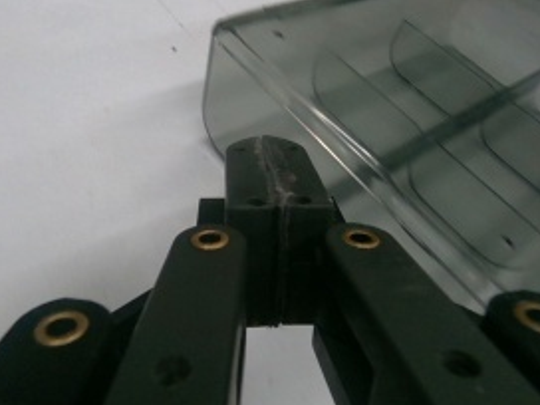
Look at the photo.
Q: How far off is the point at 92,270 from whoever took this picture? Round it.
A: The point at 92,270 sits about 13 centimetres away.
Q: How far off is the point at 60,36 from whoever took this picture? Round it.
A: The point at 60,36 sits about 19 centimetres away.
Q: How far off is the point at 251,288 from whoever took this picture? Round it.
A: The point at 251,288 sits about 8 centimetres away.
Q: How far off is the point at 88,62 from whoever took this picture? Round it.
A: The point at 88,62 sits about 18 centimetres away.
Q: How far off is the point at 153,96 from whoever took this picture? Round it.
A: The point at 153,96 sits about 18 centimetres away.
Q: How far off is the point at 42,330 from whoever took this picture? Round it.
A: The point at 42,330 sits about 6 centimetres away.
